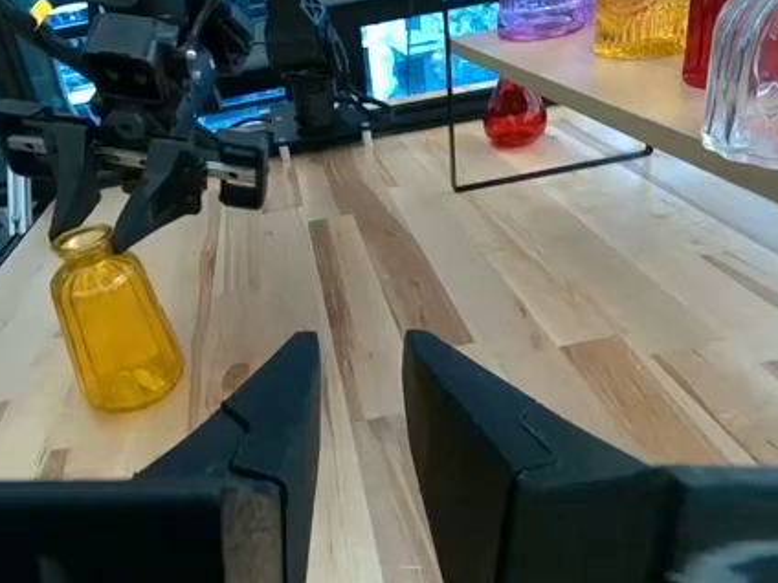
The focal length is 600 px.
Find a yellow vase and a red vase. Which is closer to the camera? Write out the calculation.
Yellow vase: pixel (116, 327), depth ≈ 35.0 cm
Red vase: pixel (516, 109), depth ≈ 66.0 cm
Compare the depths: 35.0 < 66.0
Answer: yellow vase
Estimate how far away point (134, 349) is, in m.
0.36
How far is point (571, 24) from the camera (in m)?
0.45
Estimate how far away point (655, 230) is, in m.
0.46
